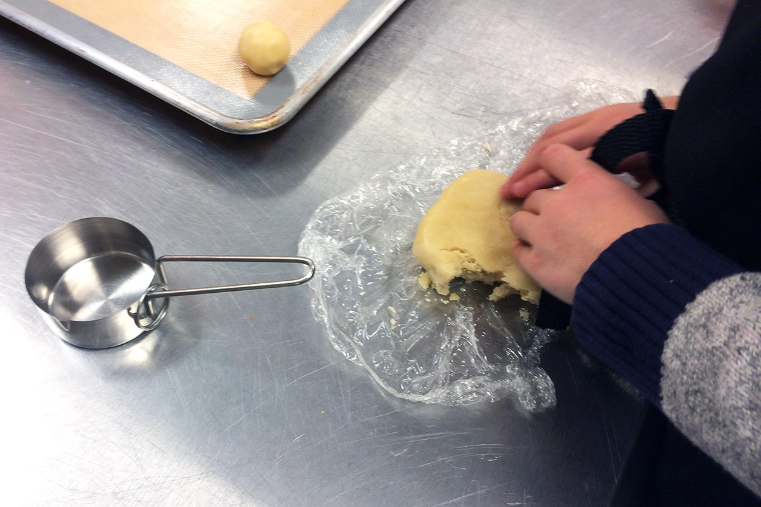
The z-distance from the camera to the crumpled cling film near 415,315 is 374 mm.
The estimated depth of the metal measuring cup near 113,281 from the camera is 369 mm.
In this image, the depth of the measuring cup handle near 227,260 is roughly 348 mm.
